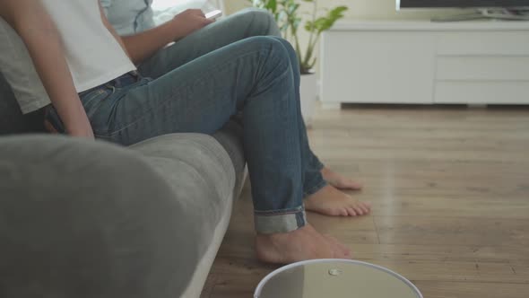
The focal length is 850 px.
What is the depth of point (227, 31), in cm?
239.2
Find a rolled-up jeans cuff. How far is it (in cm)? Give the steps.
Position in the image: (280, 221)
Edges: (255, 223), (306, 217)
Apparent size = √((306 - 255)² + (223 - 217)²) = 51 px
True size ≈ 12.5 cm
Depth = focal length · true size / apparent size = 850 · 12.5 / 51 = 208.3 cm
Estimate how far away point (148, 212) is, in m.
1.286
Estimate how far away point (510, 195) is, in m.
2.637
